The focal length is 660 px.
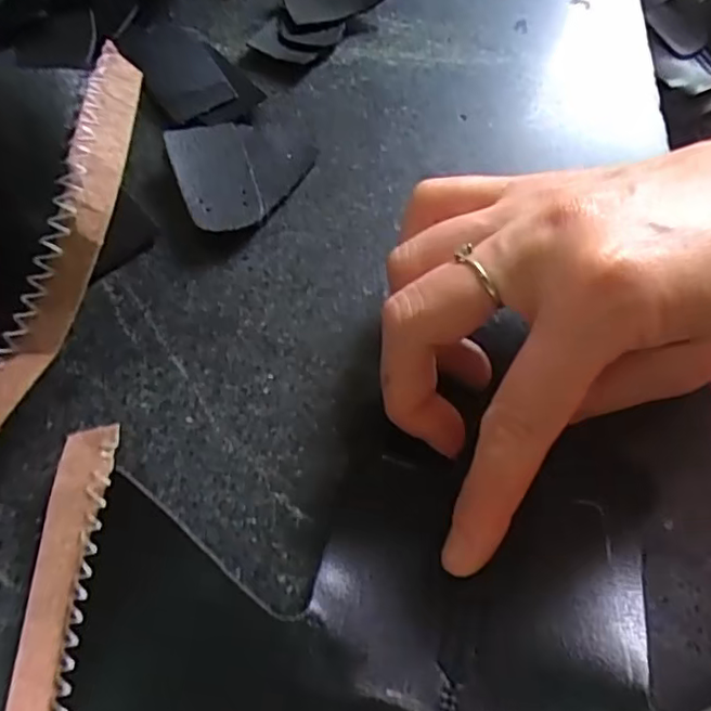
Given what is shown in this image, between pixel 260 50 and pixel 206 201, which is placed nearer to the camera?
pixel 206 201

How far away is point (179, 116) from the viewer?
0.265 metres

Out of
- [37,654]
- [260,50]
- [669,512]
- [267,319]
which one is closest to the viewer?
[37,654]

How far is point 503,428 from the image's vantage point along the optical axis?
17.3cm

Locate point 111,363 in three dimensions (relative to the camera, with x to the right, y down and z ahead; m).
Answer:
(-0.083, 0.003, 0.225)

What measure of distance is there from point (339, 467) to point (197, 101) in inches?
6.29

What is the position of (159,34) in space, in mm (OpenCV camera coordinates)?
(-83, -137, 282)

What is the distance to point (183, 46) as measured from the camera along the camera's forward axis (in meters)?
0.278

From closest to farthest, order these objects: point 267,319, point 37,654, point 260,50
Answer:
point 37,654, point 267,319, point 260,50

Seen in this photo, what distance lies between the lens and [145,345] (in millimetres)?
227

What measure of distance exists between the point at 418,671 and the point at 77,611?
9.6 centimetres

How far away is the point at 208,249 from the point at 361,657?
14.8 centimetres

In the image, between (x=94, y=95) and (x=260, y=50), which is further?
(x=260, y=50)

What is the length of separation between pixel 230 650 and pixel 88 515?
57mm

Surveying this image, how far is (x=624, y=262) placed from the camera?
0.160m

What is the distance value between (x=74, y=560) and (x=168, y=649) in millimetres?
38

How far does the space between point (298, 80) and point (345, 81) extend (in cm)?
2.0

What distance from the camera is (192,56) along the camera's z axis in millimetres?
275

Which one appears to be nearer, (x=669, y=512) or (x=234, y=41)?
(x=669, y=512)

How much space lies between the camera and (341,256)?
243mm

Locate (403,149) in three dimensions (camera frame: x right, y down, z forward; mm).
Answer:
(19, -82, 265)

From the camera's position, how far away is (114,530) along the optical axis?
19.2 cm

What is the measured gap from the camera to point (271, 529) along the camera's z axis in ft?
0.663
